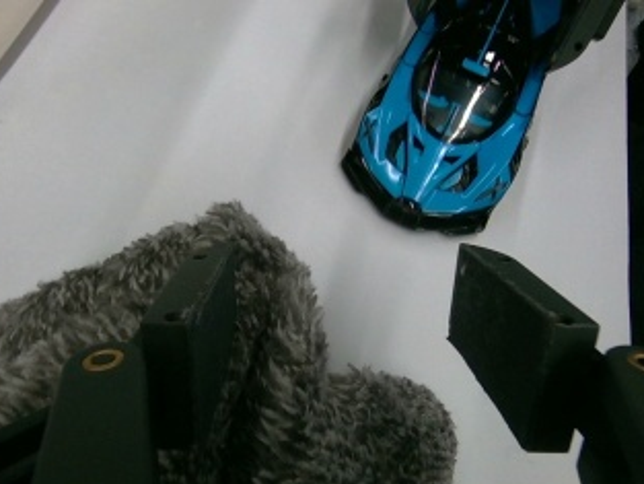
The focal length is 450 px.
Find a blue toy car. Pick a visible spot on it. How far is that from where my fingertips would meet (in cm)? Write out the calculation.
Where the fingertips would meet: pixel (344, 277), depth: about 11.4 cm
Blue toy car: pixel (433, 159), depth: about 18.2 cm
Forward = object depth - fingertip depth = 18.2 - 11.4 = 6.8 cm
Right of the fingertips: about 4.2 cm
Down from the fingertips: about -4.3 cm
Distance = sqrt(forward^2 + right^2 + down^2) = sqrt(6.8^2 + 4.2^2 + (-4.3)^2) = 9.1 cm
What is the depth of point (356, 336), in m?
0.172
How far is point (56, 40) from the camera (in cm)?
21.2
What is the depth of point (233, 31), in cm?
22.5
